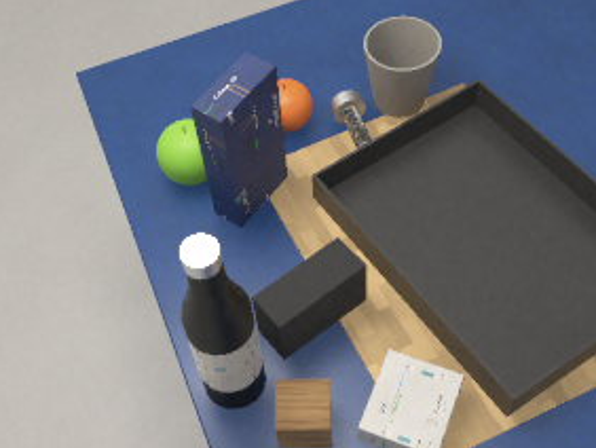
direct distance the box at pixel column 311, row 299–the tray at pixel column 499, row 241 (centimeters): 22.5
depth of the block at pixel column 303, row 415 (centimeters): 75.2
lens-to-tray at pixel column 499, row 241 distance (centimeters): 89.3
closest to lens, the bottle at pixel column 220, row 326 or the box at pixel column 311, row 299: bottle
sensor-to-spot at column 265, row 79 distance (centimeters): 81.3
the spot at column 482, row 290 range from camera (centimeters): 86.2
the spot at column 392, row 252 camera depth (centimeters): 89.3
measured depth of the spot at column 178, row 389 (centimeters): 151.1
